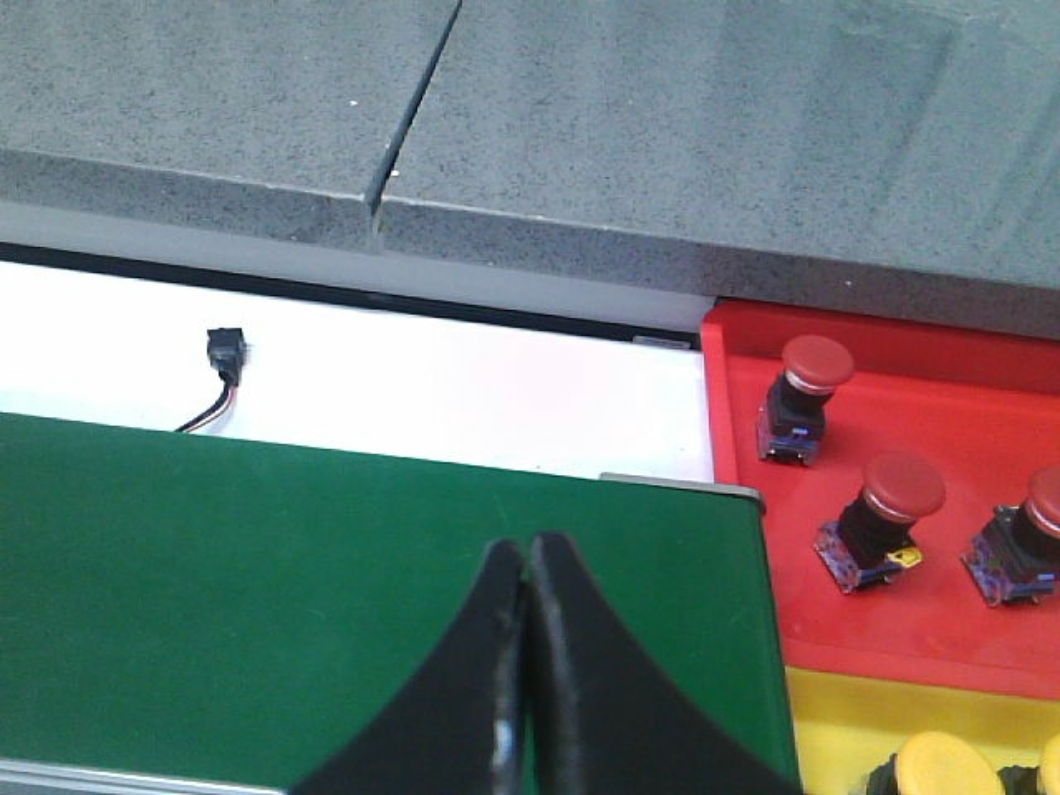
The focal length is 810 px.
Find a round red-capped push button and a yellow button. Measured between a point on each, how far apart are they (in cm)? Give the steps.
Round red-capped push button: at (903, 484), depth ≈ 38.5 cm
Yellow button: at (936, 762), depth ≈ 29.6 cm
Gap across the image ≈ 9.3 cm
Depth gap = 38.5 − 29.6 = 8.9 cm
Straight-line distance = √(gap across the image² + depth gap²) = √(9.3² + 8.9²) = 12.9 cm
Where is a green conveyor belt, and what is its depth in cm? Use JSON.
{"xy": [219, 603], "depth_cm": 32.6}
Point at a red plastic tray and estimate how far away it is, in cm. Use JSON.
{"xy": [966, 398], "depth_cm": 53.9}
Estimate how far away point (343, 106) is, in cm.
55.6
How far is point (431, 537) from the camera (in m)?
0.355
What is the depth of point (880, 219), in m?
0.514
